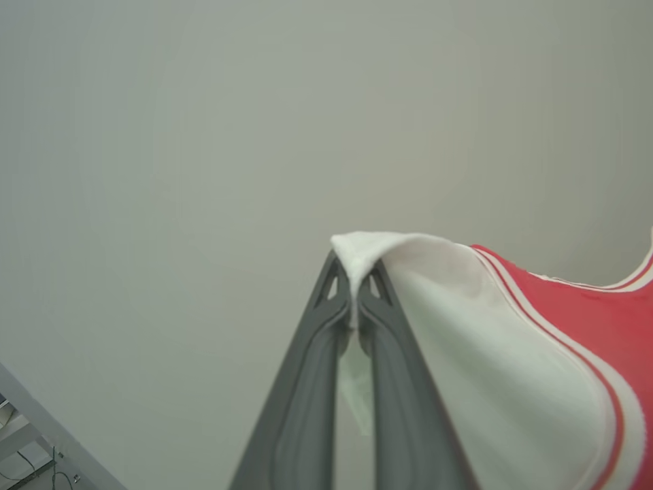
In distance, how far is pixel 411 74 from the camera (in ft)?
1.377

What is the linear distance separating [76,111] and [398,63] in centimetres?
39.1

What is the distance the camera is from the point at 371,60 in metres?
0.411

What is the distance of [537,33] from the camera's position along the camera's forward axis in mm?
428

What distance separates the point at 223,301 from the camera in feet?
1.445

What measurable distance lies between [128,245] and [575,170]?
0.631m

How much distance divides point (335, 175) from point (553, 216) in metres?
0.340

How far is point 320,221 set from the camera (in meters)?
0.440

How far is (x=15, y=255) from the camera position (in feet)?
1.299

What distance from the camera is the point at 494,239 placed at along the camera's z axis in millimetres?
477

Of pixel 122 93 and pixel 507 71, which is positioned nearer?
pixel 122 93

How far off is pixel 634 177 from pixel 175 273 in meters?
0.699

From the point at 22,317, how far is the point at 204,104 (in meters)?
0.344

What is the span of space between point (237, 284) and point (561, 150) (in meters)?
0.501

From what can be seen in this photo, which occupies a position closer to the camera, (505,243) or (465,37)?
(465,37)

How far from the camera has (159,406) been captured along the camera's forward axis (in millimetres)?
459

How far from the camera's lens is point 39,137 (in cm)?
37.8

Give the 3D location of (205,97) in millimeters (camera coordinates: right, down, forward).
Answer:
(-146, -178, 397)

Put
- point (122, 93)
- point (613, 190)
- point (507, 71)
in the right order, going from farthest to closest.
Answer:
point (613, 190) > point (507, 71) > point (122, 93)

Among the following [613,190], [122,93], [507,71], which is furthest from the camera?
[613,190]

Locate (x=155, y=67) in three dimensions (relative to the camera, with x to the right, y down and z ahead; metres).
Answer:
(-0.200, -0.208, 0.382)

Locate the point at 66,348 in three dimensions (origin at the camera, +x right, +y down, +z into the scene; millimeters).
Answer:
(-328, 130, 424)

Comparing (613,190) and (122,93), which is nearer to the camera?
(122,93)
